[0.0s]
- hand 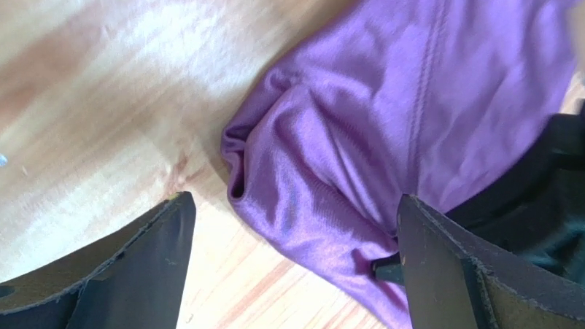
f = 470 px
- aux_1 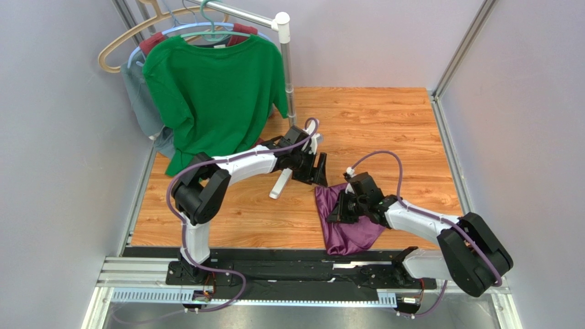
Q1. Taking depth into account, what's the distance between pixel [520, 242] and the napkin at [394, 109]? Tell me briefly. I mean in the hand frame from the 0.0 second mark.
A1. It's about 0.088 metres.

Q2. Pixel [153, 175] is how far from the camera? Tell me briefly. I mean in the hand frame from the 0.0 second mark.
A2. Looks like 0.181 metres.

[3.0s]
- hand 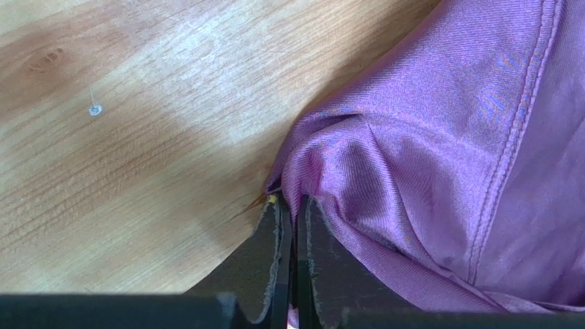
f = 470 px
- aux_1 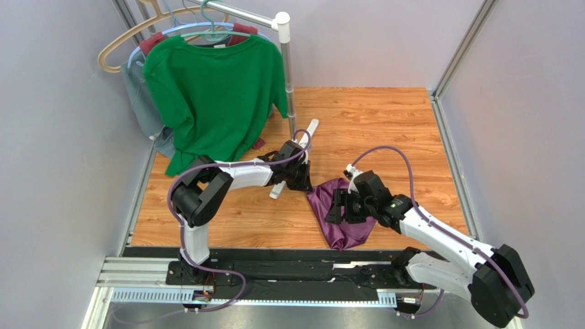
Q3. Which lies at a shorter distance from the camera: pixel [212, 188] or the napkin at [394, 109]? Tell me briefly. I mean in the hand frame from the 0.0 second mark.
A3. Going with pixel [212, 188].

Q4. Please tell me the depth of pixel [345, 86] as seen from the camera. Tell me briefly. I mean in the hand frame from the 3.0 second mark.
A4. Somewhere near 0.152 metres.

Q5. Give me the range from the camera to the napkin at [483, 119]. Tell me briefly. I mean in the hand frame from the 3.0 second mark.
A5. It's 0.182 metres away.

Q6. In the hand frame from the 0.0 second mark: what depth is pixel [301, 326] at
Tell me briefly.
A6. 0.259 metres or so.

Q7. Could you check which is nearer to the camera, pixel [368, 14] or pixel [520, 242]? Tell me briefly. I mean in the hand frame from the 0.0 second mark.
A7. Pixel [520, 242], I think.

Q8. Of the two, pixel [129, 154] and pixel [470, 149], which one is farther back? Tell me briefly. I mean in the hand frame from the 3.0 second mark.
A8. Pixel [470, 149], I'd say.

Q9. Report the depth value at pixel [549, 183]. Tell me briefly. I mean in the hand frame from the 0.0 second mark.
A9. 0.174 metres from the camera.

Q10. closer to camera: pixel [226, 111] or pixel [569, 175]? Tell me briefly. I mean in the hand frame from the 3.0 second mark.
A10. Pixel [226, 111] is closer to the camera.

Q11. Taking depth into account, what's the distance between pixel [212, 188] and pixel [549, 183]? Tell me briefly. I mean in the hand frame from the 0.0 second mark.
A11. Approximately 0.131 metres.

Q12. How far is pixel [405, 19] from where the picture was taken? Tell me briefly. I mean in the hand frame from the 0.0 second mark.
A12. Its depth is about 0.218 metres.

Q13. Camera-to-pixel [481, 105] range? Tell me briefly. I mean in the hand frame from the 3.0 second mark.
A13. Depth: 0.179 metres.

